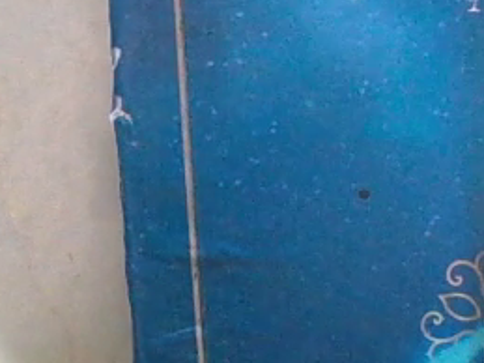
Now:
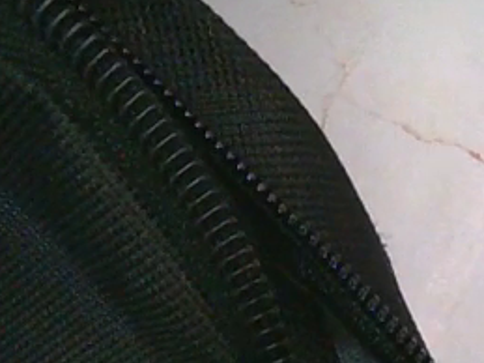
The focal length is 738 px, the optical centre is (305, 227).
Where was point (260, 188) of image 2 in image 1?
moved
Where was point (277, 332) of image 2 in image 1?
moved
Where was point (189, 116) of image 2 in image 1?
moved
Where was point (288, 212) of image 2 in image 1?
moved
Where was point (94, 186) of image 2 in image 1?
out of view
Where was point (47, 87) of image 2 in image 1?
out of view
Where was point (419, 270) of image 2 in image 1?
out of view
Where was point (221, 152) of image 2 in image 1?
moved
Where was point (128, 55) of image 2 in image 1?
out of view
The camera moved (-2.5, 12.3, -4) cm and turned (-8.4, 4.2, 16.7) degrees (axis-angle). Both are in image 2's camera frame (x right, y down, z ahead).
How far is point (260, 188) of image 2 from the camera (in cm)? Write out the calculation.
In image 1: it moved, so can't triangulate
Estimated depth ≈ 8.5 cm
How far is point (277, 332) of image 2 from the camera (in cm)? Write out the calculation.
In image 1: it moved, so can't triangulate
Estimated depth ≈ 8.4 cm
